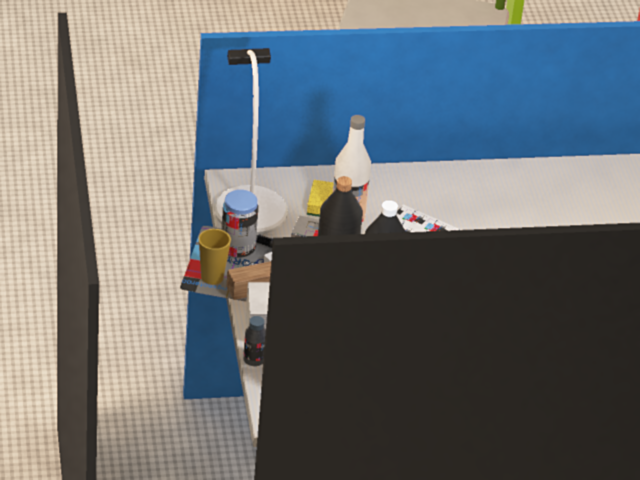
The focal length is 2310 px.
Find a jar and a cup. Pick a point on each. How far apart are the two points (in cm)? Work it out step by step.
Jar: pixel (240, 222), depth ≈ 487.2 cm
Cup: pixel (213, 255), depth ≈ 480.5 cm
Offset in the image plane ≈ 8.8 cm
Depth offset = 487.2 − 480.5 = 6.7 cm
Straight-line distance = √(offset in the image plane² + depth offset²) = √(8.8² + 6.7²) = 11.1 cm
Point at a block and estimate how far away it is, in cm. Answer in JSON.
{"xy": [246, 276], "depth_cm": 482.3}
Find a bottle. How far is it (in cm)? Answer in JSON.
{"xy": [254, 342], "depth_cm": 464.6}
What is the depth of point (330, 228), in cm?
470.2
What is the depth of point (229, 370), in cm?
570.2
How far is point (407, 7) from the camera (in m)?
6.322
